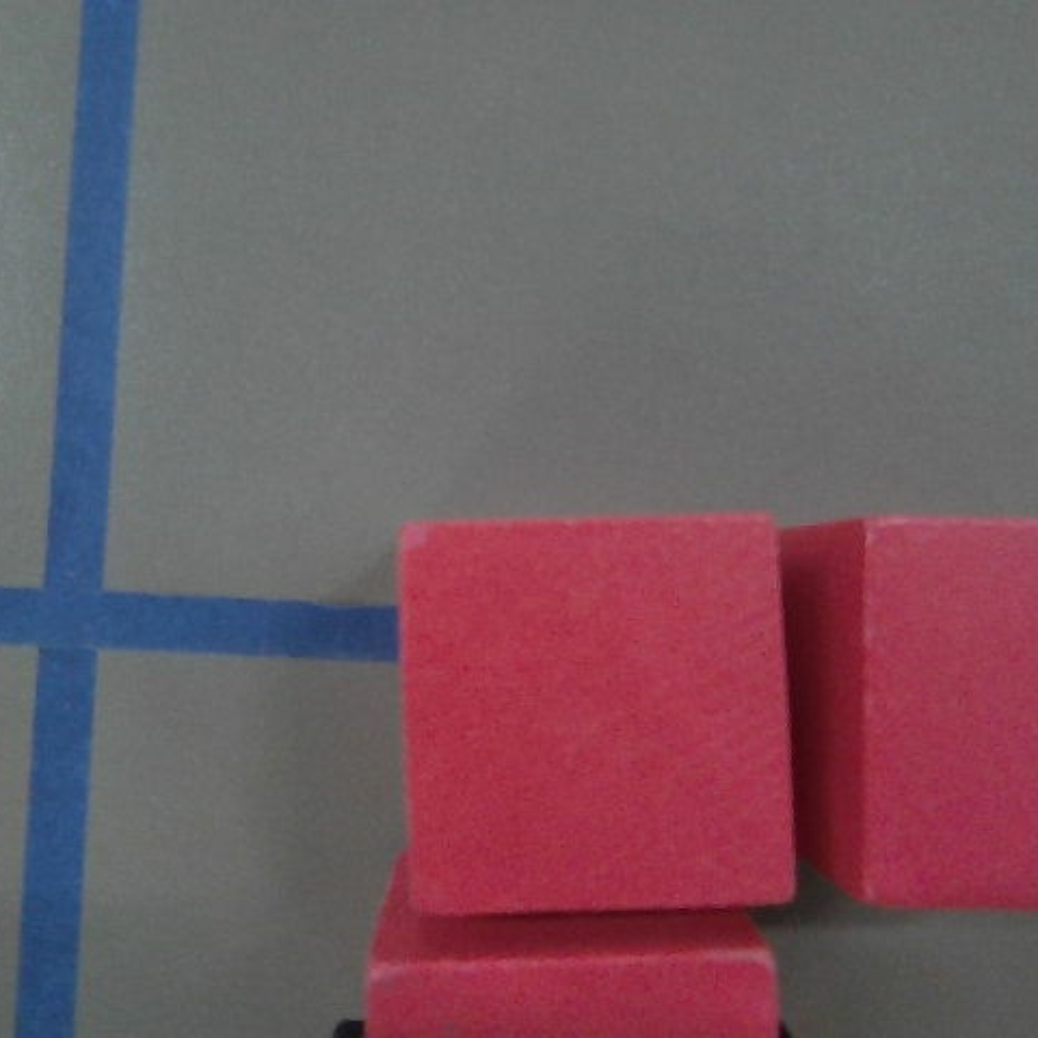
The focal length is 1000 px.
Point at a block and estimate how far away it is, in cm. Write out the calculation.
Pixel: (597, 669)
Endpoints: (588, 519), (603, 910)
Size in pixels = sqrt((603 - 588)^2 + (910 - 519)^2) = 391 px
Physical size ≈ 4.9 cm
Distance = focal length * physical size / size in pixels = 1000 * 4.9 / 391 = 12.5 cm
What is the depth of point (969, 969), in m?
0.180
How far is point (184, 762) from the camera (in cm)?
17.5
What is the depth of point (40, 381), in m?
0.176
